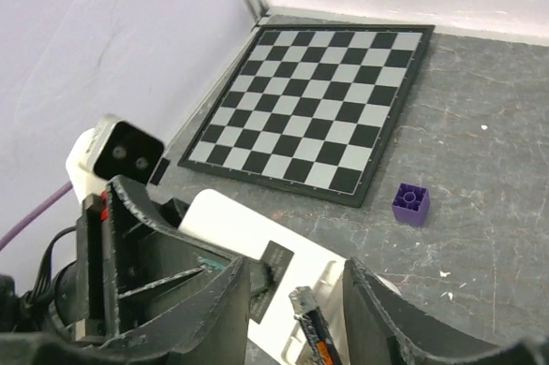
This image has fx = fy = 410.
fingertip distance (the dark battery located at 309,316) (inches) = 1
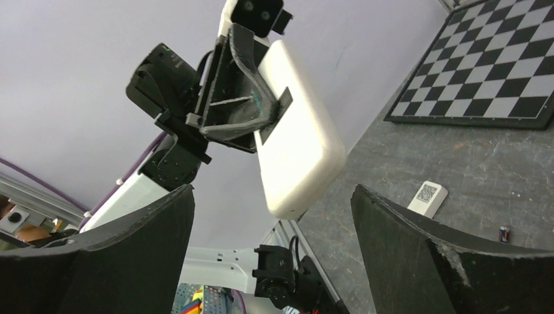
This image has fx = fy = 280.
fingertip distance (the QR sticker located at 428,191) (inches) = 15
